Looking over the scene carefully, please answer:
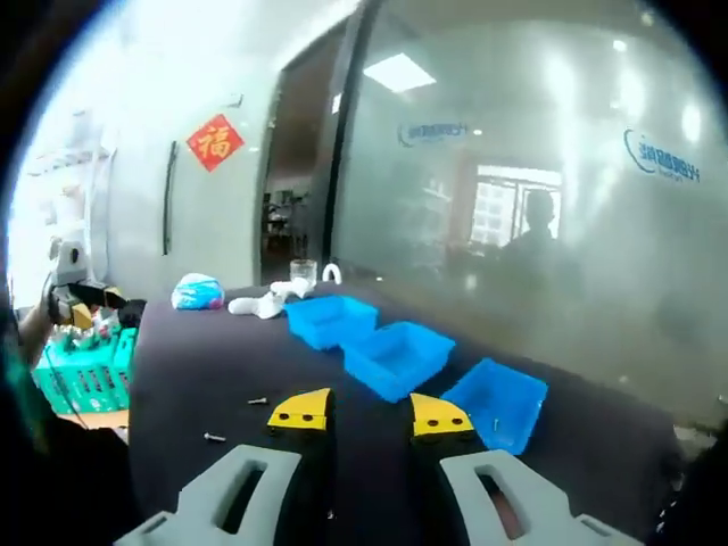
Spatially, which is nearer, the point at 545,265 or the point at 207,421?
the point at 207,421

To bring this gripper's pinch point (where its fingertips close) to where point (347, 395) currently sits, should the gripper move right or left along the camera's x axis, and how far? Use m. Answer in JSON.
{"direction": "left", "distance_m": 0.052}

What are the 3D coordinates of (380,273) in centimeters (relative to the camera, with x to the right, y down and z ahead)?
(1.4, -2.4, 78.6)

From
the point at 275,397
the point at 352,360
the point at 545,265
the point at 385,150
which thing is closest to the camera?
the point at 275,397

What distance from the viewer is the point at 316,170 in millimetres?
892

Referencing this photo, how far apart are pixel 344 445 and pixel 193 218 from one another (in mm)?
1711

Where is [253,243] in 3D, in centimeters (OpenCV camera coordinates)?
(-90.5, -27.2, 159.9)

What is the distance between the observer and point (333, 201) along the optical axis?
2.925 ft

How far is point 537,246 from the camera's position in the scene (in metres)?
0.442

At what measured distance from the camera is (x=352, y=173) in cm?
82.7

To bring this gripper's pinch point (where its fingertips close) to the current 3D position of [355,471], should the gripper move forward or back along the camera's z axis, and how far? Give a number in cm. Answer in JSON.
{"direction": "forward", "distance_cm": 6.4}

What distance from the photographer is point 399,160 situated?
2.205ft

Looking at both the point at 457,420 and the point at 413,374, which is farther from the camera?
the point at 413,374

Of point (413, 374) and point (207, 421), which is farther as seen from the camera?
point (413, 374)

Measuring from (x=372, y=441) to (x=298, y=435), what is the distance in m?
0.219

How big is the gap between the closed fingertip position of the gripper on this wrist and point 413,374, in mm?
207

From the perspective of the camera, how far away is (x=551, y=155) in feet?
1.237

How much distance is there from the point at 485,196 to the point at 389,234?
0.321 meters

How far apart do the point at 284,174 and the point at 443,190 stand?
1133 mm

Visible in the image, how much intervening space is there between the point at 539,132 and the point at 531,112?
6.1cm

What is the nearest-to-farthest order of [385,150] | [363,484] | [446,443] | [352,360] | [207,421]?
1. [446,443]
2. [363,484]
3. [207,421]
4. [352,360]
5. [385,150]

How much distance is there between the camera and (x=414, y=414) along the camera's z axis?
0.085 m

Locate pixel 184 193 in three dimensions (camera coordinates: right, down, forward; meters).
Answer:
(-1.292, -0.588, 1.169)

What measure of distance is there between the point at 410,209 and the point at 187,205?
151.2cm

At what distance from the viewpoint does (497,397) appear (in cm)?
31.4

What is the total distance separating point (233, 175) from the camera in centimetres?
135.6

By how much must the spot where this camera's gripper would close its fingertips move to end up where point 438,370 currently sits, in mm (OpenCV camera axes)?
(95, 97, 257)
